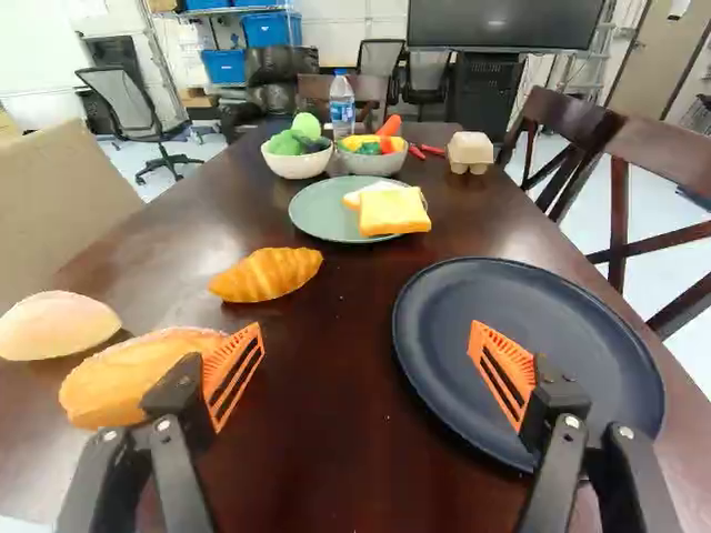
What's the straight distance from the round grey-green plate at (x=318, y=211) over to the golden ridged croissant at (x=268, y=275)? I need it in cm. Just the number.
21.6

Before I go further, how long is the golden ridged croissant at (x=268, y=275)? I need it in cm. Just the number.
14.4

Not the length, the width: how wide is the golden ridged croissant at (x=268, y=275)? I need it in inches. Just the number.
2.6

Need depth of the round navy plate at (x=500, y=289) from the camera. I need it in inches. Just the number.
13.4

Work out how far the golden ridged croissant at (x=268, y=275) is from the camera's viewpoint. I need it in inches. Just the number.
12.7

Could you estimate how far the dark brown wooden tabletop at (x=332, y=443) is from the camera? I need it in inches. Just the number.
8.3

